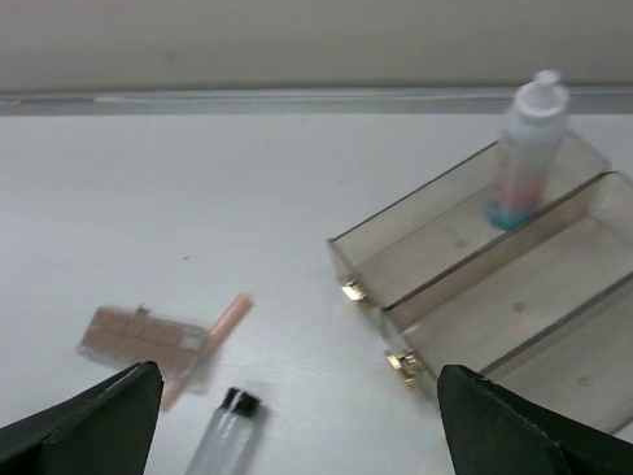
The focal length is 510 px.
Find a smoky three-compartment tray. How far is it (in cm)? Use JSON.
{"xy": [509, 300], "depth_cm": 43.9}
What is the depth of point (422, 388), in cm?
41.4
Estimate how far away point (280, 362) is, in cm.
45.7
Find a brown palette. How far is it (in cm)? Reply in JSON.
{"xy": [142, 341], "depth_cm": 47.2}
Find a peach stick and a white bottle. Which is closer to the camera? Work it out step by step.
Peach stick: at (231, 316), depth ≈ 48.1 cm
White bottle: at (527, 149), depth ≈ 37.1 cm
Comparison: 37.1 < 48.1
Closer to the camera: white bottle
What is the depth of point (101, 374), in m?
0.487
